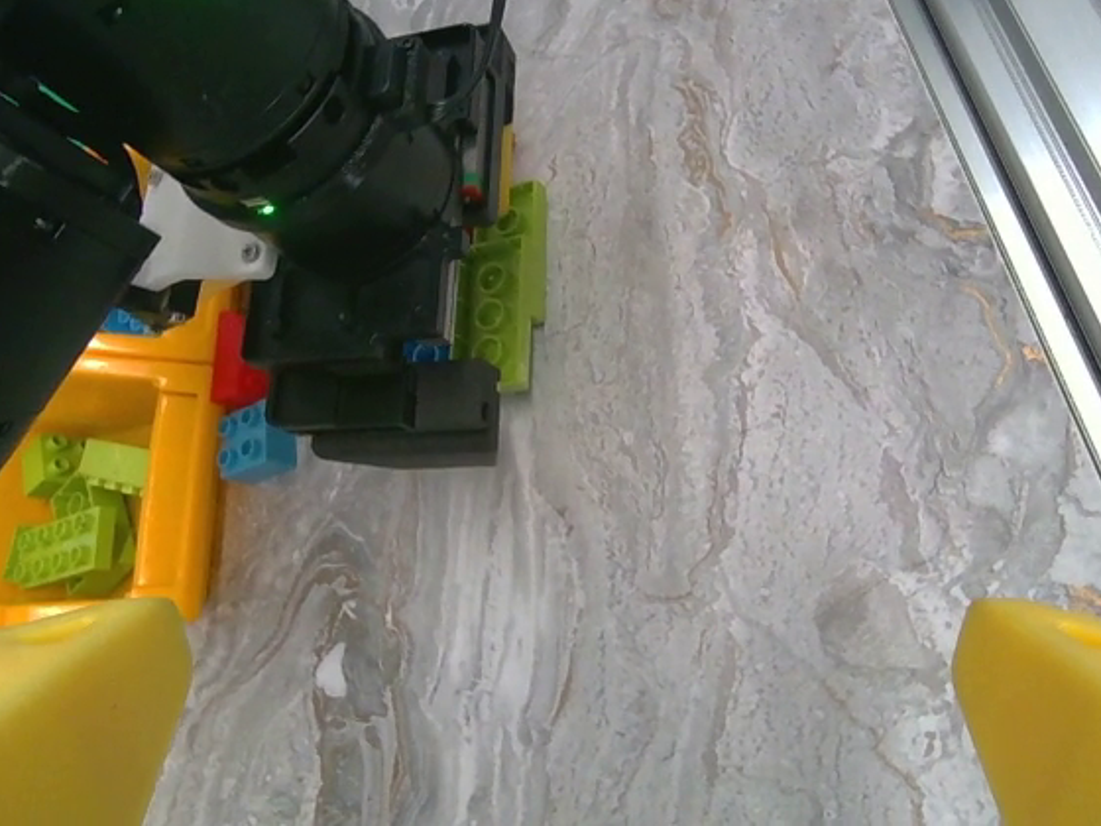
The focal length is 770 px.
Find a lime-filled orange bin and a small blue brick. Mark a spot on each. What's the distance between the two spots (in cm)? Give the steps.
Lime-filled orange bin: at (136, 392), depth ~ 38.1 cm
Small blue brick: at (258, 451), depth ~ 36.0 cm
Offset across the image ~ 7.4 cm
Depth offset = 38.1 - 36.0 = 2.1 cm
Straight-line distance = sqrt(offset across the image**2 + depth offset**2) = sqrt(7.4**2 + 2.1**2) = 7.7 cm
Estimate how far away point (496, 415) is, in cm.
23.0
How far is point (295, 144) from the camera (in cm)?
16.8
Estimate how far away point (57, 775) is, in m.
0.072
